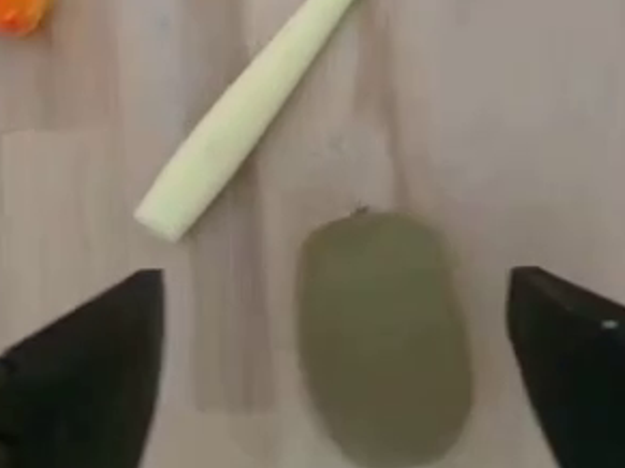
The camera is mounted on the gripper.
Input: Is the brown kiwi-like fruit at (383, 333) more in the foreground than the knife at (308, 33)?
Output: yes
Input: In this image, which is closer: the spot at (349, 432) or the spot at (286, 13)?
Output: The spot at (349, 432).
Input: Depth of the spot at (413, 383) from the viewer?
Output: Approximately 17.9 cm.
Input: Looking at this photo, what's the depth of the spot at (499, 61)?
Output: Its depth is about 21.8 cm.
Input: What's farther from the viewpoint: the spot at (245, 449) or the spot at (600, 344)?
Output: Farther: the spot at (245, 449)
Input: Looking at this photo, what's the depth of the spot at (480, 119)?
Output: Close to 21.9 cm.
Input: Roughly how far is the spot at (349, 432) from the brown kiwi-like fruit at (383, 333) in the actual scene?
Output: Somewhere around 2.7 cm.
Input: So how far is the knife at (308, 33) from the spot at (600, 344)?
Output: Roughly 15.7 cm in a straight line.
